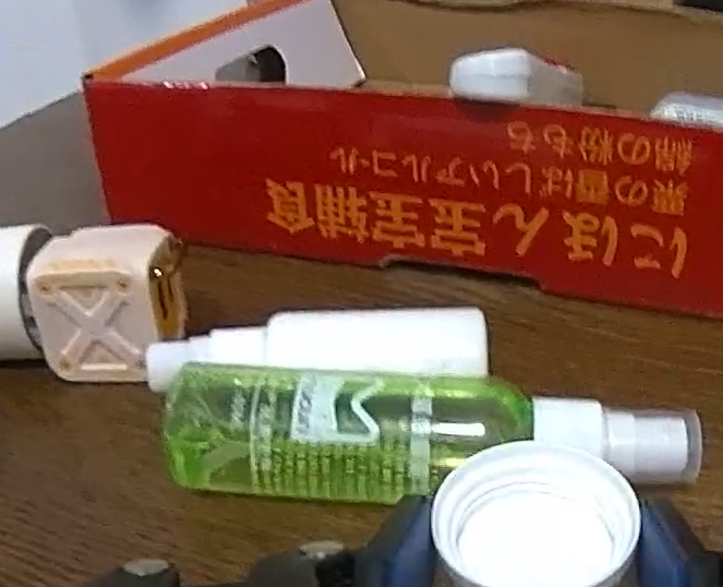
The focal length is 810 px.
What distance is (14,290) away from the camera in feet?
0.80

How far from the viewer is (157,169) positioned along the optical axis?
32.4cm

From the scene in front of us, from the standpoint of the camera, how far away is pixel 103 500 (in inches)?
8.23

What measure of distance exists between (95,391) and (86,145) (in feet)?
0.88

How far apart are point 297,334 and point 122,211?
158mm

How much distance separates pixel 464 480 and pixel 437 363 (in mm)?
70

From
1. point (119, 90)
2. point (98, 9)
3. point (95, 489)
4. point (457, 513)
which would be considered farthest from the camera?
point (98, 9)

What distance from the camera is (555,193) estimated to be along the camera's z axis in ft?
0.85

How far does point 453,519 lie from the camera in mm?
139

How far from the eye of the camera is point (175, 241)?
256mm

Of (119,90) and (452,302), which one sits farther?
(119,90)

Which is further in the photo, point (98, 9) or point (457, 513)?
point (98, 9)

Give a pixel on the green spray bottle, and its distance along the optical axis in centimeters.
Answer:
[339, 432], 18.3 centimeters

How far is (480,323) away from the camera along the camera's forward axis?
0.22 m

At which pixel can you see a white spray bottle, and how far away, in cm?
(361, 339), 21.8 cm

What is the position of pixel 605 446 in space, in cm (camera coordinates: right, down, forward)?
(5.6, 3.6, 18.1)

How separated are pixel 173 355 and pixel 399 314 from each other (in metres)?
0.07

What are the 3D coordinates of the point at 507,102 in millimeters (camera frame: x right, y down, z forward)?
(45, -61, 249)

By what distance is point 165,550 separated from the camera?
192 millimetres
